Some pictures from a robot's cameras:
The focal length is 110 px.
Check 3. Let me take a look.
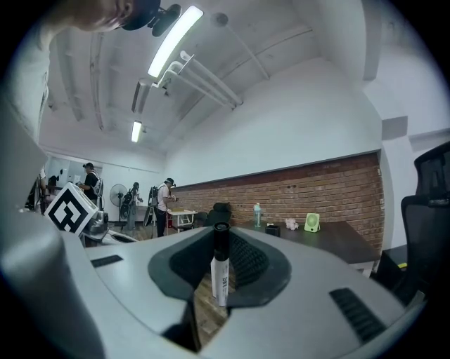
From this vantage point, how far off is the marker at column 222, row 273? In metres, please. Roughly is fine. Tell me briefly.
Estimated at 0.1 meters.
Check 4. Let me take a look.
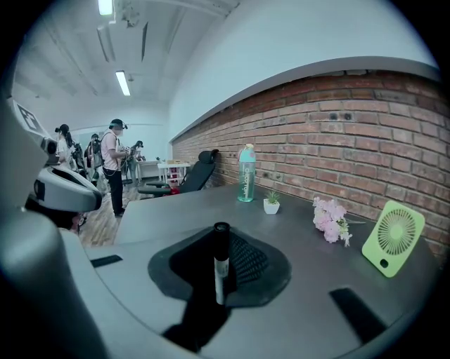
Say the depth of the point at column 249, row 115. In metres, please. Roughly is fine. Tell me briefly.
Approximately 0.8 meters.
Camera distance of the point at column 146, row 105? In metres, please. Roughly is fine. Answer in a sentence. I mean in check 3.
That's 1.6 meters.
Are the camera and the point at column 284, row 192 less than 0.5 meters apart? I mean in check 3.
no
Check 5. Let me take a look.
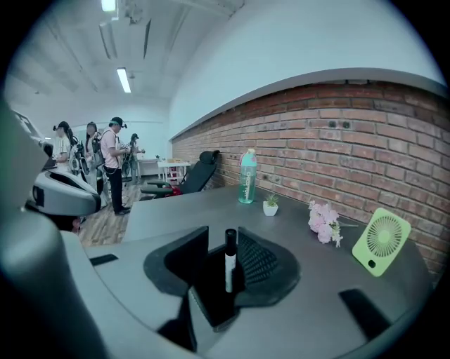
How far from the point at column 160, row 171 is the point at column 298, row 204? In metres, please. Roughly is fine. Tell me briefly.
4.3 meters or so.
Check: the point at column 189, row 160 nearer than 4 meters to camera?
yes
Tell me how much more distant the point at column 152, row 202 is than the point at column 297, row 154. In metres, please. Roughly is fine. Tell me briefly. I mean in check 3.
1.1 meters more distance.
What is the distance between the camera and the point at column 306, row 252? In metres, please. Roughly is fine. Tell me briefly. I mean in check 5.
Close to 0.2 meters.
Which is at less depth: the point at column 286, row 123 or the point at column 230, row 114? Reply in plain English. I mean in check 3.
The point at column 286, row 123, by the look of it.
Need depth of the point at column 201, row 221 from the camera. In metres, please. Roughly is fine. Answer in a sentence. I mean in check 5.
I'd estimate 0.4 meters.
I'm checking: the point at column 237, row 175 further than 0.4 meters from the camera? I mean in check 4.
yes
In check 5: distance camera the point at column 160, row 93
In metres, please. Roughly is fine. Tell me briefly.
Somewhere near 2.9 meters.
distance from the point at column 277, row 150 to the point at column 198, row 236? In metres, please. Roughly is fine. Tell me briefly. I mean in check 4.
approx 0.7 meters
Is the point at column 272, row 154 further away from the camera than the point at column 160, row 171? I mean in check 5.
no
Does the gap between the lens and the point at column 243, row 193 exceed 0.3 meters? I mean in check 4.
yes
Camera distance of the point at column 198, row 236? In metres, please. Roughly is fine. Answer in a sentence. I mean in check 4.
It's 0.1 meters away.
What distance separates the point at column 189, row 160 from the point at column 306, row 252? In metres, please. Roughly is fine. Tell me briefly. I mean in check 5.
Approximately 2.3 meters.
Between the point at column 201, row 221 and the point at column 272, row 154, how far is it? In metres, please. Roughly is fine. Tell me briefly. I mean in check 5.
Looks like 0.6 meters.
